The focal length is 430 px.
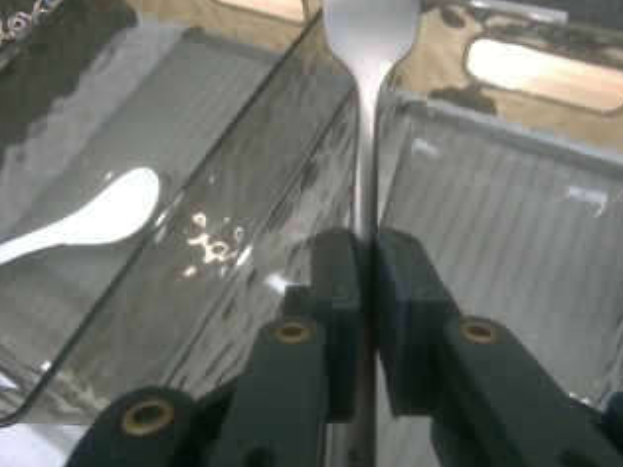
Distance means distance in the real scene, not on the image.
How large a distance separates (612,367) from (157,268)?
0.207 m

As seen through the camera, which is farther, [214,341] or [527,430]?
[214,341]

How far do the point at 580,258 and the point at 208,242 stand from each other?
19.2 cm

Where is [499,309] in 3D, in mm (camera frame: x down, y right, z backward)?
(39, 95, -215)

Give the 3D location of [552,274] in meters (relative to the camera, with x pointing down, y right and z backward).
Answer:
(0.021, 0.126, -0.219)

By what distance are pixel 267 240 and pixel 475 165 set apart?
145 mm

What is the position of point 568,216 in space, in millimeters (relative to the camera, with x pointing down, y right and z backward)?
(-9, 142, -231)

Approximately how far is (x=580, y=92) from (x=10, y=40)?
1.131ft

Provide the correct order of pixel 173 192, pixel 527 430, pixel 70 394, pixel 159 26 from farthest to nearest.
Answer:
1. pixel 159 26
2. pixel 173 192
3. pixel 70 394
4. pixel 527 430

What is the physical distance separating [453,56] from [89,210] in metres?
0.232

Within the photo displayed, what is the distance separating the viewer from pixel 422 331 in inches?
2.83

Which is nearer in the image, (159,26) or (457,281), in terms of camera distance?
(457,281)

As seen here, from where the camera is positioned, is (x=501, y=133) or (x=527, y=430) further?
(x=501, y=133)

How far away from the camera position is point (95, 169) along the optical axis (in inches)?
11.62

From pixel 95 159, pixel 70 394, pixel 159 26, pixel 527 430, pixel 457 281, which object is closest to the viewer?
pixel 527 430

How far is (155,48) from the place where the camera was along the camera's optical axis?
32.5 centimetres

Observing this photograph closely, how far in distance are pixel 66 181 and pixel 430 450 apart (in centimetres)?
27.6

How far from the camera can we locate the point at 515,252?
8.93 inches

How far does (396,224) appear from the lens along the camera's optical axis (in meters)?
0.244

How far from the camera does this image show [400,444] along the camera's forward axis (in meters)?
0.195

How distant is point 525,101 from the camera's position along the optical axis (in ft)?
0.795

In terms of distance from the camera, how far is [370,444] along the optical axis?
0.090 meters

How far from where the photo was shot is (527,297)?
8.49 inches
